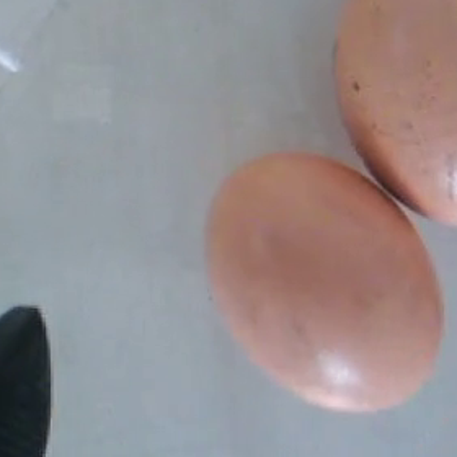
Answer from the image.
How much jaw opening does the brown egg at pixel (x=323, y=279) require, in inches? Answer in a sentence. The true width of the brown egg at pixel (x=323, y=279) is 1.6 inches.
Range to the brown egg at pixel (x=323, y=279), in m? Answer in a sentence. The range from the camera to the brown egg at pixel (x=323, y=279) is 0.147 metres.
